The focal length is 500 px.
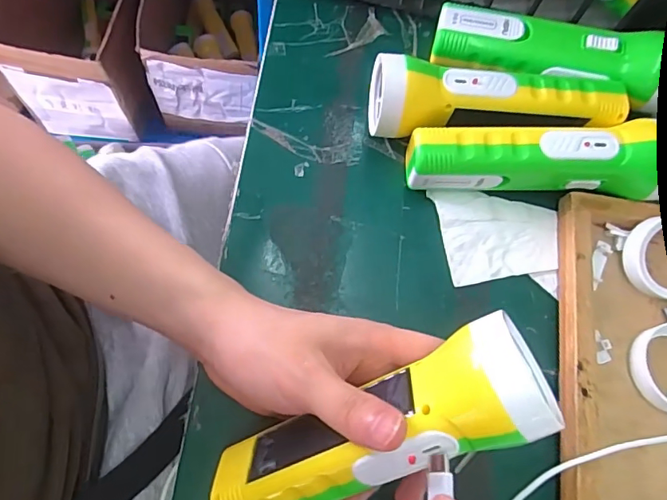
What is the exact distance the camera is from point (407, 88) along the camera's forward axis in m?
0.314

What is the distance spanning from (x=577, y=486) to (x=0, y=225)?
0.340m

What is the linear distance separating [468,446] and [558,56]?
0.274 meters

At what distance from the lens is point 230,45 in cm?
110.6

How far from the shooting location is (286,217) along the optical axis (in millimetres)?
332

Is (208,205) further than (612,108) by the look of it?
Yes

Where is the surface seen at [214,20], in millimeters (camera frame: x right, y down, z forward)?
(-274, -527, 1137)

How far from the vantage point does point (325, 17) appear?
38.2 centimetres

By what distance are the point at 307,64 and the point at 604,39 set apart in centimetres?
20.7

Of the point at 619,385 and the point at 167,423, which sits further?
the point at 167,423

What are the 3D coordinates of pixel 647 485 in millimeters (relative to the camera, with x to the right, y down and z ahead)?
(181, 136, 285)

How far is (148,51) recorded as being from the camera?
87.4 centimetres

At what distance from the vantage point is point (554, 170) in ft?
1.026

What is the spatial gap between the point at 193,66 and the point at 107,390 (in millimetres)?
685

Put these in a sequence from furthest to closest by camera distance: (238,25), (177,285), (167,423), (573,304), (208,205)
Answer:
1. (238,25)
2. (208,205)
3. (167,423)
4. (573,304)
5. (177,285)

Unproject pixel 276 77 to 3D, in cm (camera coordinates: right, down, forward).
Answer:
(-4.2, -12.7, 36.7)

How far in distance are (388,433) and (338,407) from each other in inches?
1.06

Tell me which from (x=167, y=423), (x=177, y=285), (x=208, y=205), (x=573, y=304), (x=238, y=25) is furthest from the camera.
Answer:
(x=238, y=25)

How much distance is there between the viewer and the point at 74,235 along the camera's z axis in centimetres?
26.8

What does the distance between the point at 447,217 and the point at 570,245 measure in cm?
7.8

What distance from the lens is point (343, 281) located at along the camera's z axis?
1.046 feet

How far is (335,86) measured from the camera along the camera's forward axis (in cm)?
36.2
